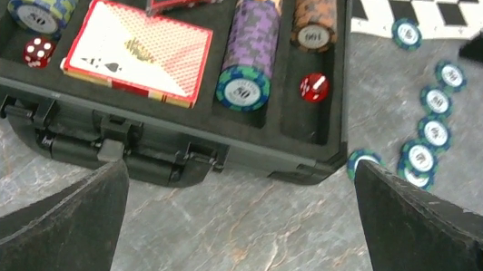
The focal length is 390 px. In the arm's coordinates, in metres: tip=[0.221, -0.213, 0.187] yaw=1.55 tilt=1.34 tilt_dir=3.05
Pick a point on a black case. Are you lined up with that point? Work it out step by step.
Black case: at (86, 124)
Where the gripper would land if lowered vertically: (186, 241)
Error right in the image ~ -0.080 m
Error up in the image ~ 0.073 m
Image right, in the arm's axes = (cos(yaw), sin(yaw)) = (cos(1.55), sin(1.55)) = (0.021, 1.000)
Image up, in the arm's axes = (-sin(yaw), cos(yaw)) = (-1.000, 0.021)
Move = error right * image right + error up * image up = -0.080 * (0.021, 1.000) + 0.073 * (-1.000, 0.021) = (-0.075, -0.078) m
Goal = tip + move = (0.221, -0.213) + (-0.075, -0.078) = (0.146, -0.291) m
Length of the move = sqrt((-0.075)**2 + (-0.078)**2) = 0.108 m
Lined up (within 0.02 m)? 0.108 >= 0.02, so no
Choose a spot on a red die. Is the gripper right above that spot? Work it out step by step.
Red die: at (313, 86)
Where the gripper would land if lowered vertically: (186, 241)
Error right in the image ~ 0.092 m
Error up in the image ~ 0.118 m
Image right, in the arm's axes = (cos(yaw), sin(yaw)) = (cos(1.55), sin(1.55)) = (0.021, 1.000)
Image up, in the arm's axes = (-sin(yaw), cos(yaw)) = (-1.000, 0.021)
Move = error right * image right + error up * image up = 0.092 * (0.021, 1.000) + 0.118 * (-1.000, 0.021) = (-0.116, 0.094) m
Goal = tip + move = (0.221, -0.213) + (-0.116, 0.094) = (0.105, -0.119) m
Length of the move = sqrt((-0.116)**2 + 0.094**2) = 0.149 m
Lined up (within 0.02 m)? 0.149 >= 0.02, so no
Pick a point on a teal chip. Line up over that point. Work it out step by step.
Teal chip: at (408, 34)
Where the gripper would land if lowered vertically: (186, 241)
Error right in the image ~ 0.240 m
Error up in the image ~ 0.235 m
Image right, in the arm's axes = (cos(yaw), sin(yaw)) = (cos(1.55), sin(1.55)) = (0.021, 1.000)
Image up, in the arm's axes = (-sin(yaw), cos(yaw)) = (-1.000, 0.021)
Move = error right * image right + error up * image up = 0.240 * (0.021, 1.000) + 0.235 * (-1.000, 0.021) = (-0.230, 0.245) m
Goal = tip + move = (0.221, -0.213) + (-0.230, 0.245) = (-0.009, 0.032) m
Length of the move = sqrt((-0.230)**2 + 0.245**2) = 0.336 m
Already lined up (within 0.02 m)? 0.336 >= 0.02, so no
